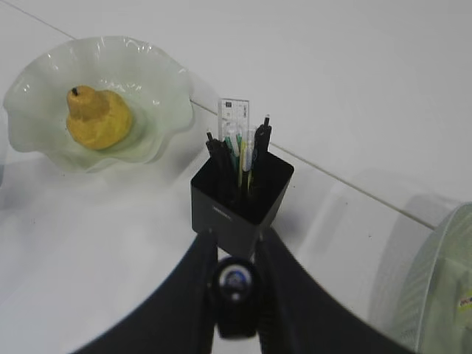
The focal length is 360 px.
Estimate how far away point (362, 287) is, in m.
0.390
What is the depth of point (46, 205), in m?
0.418
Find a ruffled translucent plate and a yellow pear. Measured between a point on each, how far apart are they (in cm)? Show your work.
Ruffled translucent plate: pixel (125, 66), depth ≈ 51.2 cm
Yellow pear: pixel (100, 117), depth ≈ 42.1 cm
Difference in the image plane ≈ 8.4 cm
Depth difference = 51.2 − 42.1 = 9.1 cm
Straight-line distance = √(difference in the image plane² + depth difference²) = √(8.4² + 9.1²) = 12.4 cm
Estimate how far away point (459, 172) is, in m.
0.485
